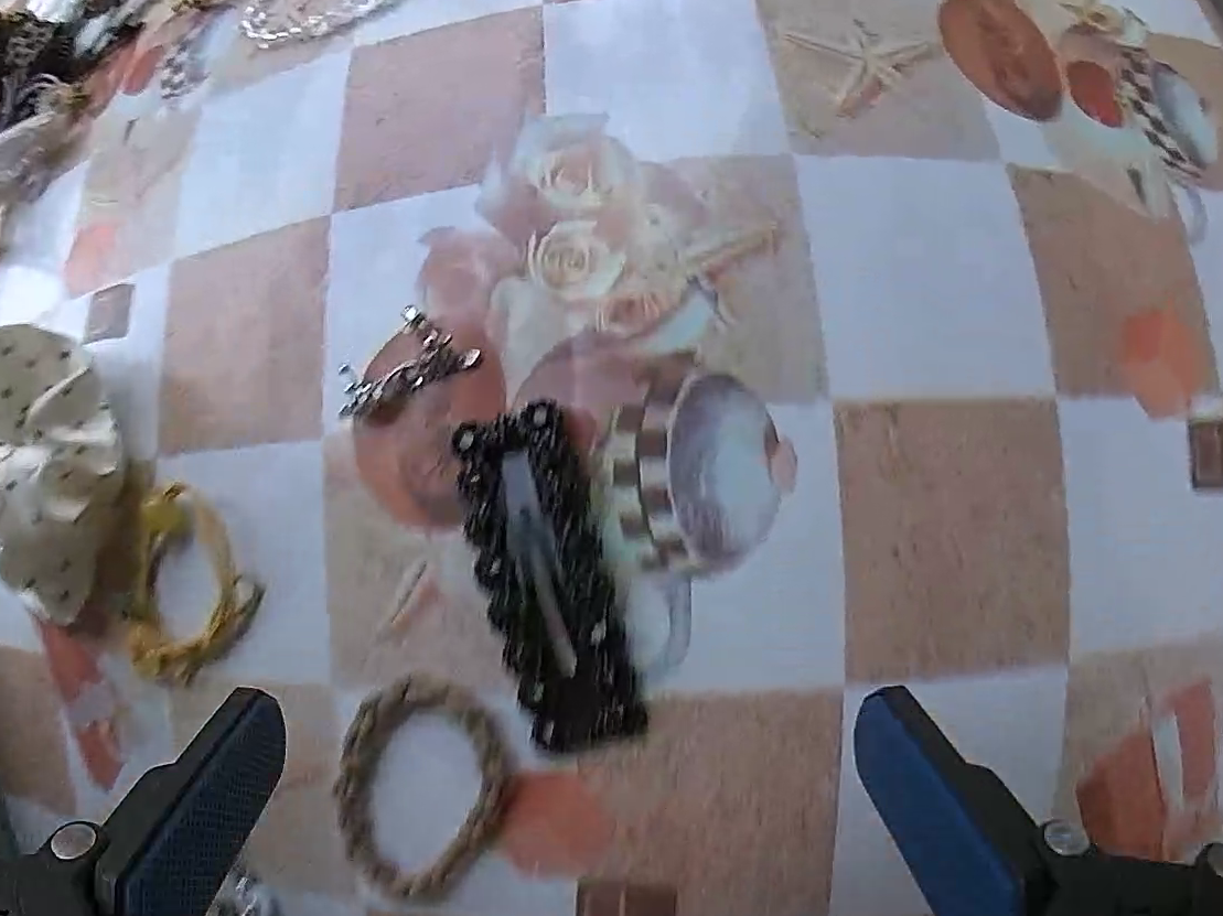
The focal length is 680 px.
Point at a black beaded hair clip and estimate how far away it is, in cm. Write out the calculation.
Position in the image: (521, 483)
Opposite edges: (502, 415), (587, 747)
Span in the image = sqrt((587 - 502)^2 + (747 - 415)^2) = 343 px
Real span: about 8.0 cm
Distance from the camera = focal length * real span / span in the image = 680 * 8.0 / 343 = 15.9 cm
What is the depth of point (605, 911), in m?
0.151
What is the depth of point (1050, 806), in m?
0.130
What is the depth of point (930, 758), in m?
0.079
